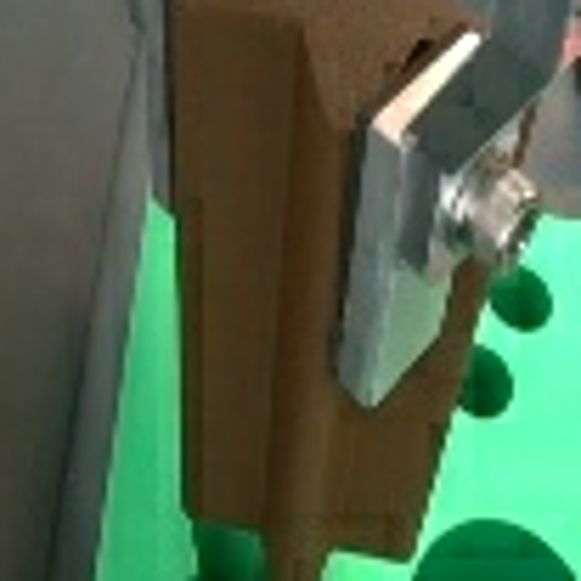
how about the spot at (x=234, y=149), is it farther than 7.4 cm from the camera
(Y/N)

Y

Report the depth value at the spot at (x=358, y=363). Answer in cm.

around 13.9 cm

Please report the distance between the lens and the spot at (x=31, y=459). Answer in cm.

around 28.6 cm

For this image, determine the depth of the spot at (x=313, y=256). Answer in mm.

around 139 mm

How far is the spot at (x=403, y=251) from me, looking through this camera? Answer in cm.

around 12.8 cm

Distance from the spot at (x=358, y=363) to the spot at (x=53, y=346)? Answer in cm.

around 19.6 cm

